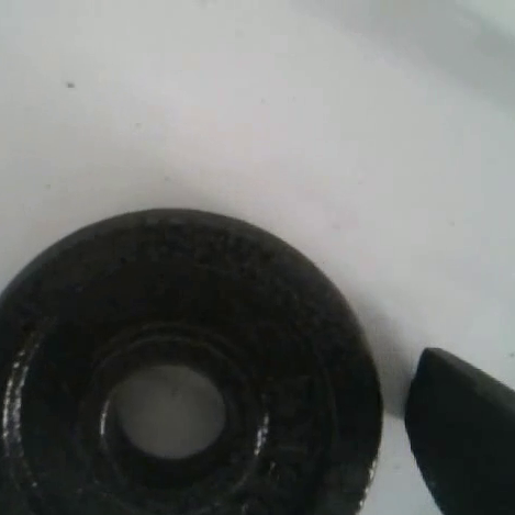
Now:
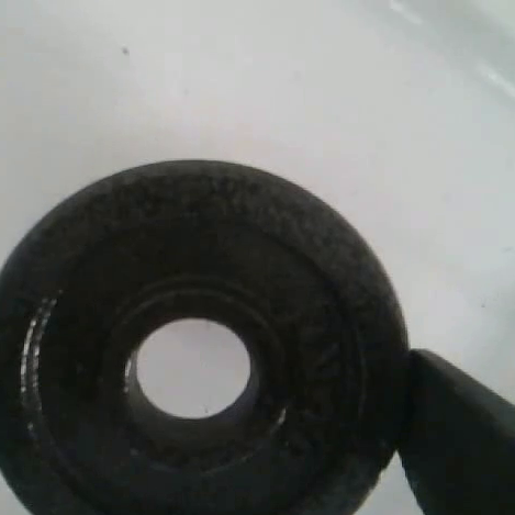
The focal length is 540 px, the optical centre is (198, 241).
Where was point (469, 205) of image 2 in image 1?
[492, 211]
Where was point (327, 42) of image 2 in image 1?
[294, 24]
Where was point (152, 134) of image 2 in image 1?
[92, 149]
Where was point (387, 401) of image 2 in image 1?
moved
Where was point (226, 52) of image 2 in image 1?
[173, 46]
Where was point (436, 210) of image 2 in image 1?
[450, 219]
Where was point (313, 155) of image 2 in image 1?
[288, 161]
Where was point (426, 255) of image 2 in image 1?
[443, 276]
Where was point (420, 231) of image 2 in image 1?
[431, 246]
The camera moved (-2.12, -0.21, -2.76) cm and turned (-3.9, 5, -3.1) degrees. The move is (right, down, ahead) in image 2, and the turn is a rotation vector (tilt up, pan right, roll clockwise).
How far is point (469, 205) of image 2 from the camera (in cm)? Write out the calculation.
Match in image 1: (492, 211)
Lens distortion: small
With the camera's turn undone = (492, 211) rotated by (3.9, -5, 3.1) degrees = (437, 190)
Shift in x = 437 - 469 = -32 px
Pixels from centre = 437 - 198 = 239 px
Depth = (focal length * move right - pixels from centre * move ahead) / shift = (540 * (-2.12) - 239 * (-2.76)) / (-32) = (-1144.8 - (-659.64)) / (-32) = -485.16 / (-32) = 15.2 cm
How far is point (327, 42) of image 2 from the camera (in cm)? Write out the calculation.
Match in image 1: (294, 24)
Lens distortion: small
With the camera's turn undone = (294, 24) rotated by (3.9, -5, 3.1) degrees = (261, -12)
Shift in x = 261 - 327 = -66 px
Pixels from centre = 261 - 198 = 63 px
Depth = (focal length * move right - pixels from centre * move ahead) / shift = (540 * (-2.12) - 63 * (-2.76)) / (-66) = (-1144.8 - (-173.88)) / (-66) = -970.92 / (-66) = 14.7 cm
